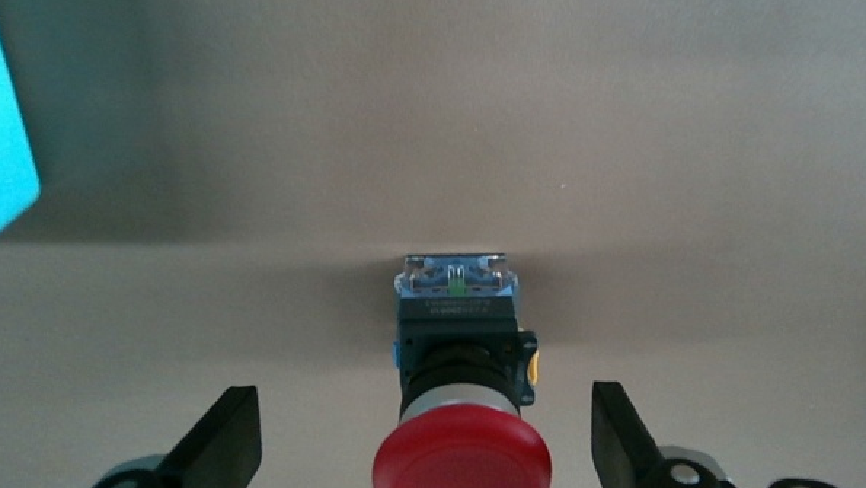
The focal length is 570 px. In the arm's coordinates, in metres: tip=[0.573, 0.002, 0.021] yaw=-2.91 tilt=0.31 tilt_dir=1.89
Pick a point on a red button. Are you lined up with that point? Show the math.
Red button: at (460, 463)
Where the gripper would land: (429, 397)
Error right in the picture ≈ 0.008 m
Error up in the picture ≈ 0.013 m, ignoring height (the point only appears below the landing spot because of the viewpoint)
Picture right, in the arm's axes = (cos(yaw), sin(yaw)) = (cos(-2.91), sin(-2.91)) = (-0.973, -0.230)
Picture up, in the arm's axes = (-sin(yaw), cos(yaw)) = (0.230, -0.973)
Move = error right * picture right + error up * picture up = 0.008 * (-0.973, -0.230) + 0.013 * (0.230, -0.973) = (-0.005, -0.014) m
Goal = tip + move = (0.573, 0.002) + (-0.005, -0.014) = (0.568, -0.012) m
Length of the move = sqrt((-0.005)^2 + (-0.014)^2) = 0.015 m
Lined up (within 0.02 m)? 0.015 < 0.02, so yes
